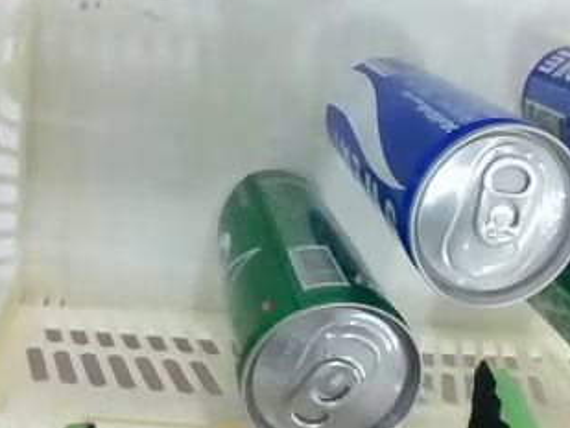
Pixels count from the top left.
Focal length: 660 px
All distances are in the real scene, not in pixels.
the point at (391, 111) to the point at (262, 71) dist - 89 mm.
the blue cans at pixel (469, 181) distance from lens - 169 mm.
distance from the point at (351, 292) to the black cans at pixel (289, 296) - Not visible.
